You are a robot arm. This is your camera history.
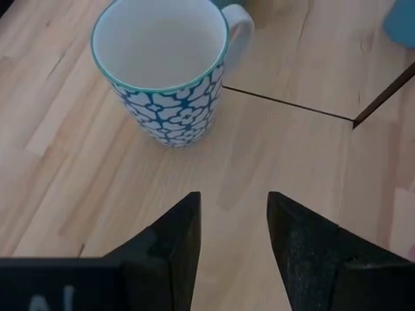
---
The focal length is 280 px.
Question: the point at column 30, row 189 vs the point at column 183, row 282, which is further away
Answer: the point at column 30, row 189

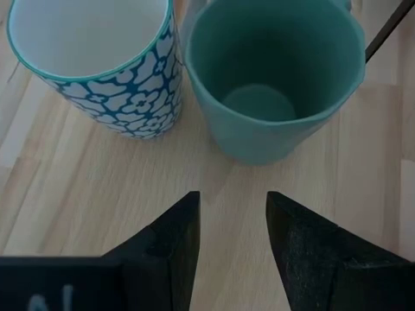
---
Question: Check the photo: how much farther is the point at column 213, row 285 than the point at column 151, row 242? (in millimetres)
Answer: approx. 165 mm

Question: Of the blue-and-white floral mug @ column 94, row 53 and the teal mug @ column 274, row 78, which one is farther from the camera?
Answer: the teal mug

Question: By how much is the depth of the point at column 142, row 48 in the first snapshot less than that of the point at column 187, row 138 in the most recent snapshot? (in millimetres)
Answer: 94 mm

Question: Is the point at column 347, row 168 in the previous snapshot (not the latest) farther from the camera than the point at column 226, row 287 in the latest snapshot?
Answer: yes

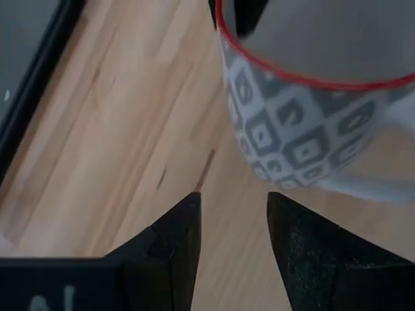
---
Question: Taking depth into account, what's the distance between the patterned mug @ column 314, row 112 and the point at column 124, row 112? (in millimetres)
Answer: approx. 265 mm

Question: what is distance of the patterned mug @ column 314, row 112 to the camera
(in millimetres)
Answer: approx. 89 mm

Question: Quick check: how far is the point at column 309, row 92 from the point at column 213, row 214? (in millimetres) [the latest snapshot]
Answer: approx. 163 mm

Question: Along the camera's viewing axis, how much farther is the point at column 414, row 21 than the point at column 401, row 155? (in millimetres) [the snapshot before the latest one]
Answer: approx. 46 mm

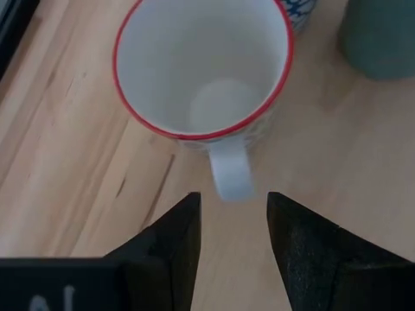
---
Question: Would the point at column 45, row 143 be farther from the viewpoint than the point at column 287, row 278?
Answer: yes

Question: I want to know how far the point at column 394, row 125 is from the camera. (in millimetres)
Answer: approx. 218 mm

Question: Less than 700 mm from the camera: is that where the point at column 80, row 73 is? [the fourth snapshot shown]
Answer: yes

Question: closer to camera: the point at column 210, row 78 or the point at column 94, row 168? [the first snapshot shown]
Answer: the point at column 210, row 78

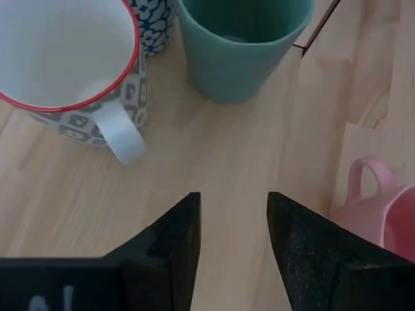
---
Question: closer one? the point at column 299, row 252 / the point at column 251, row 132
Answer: the point at column 299, row 252

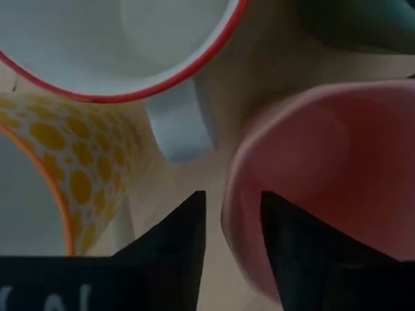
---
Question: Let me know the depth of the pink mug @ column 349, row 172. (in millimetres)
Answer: approx. 161 mm

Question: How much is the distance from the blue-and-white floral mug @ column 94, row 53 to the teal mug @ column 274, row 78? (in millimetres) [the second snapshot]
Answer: approx. 139 mm

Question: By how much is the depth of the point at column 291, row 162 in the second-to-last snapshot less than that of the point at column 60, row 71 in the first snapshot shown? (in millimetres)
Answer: 47 mm

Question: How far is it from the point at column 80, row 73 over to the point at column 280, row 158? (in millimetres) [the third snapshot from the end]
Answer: approx. 242 mm

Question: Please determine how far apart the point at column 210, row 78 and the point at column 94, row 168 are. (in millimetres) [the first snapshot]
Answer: approx. 190 mm

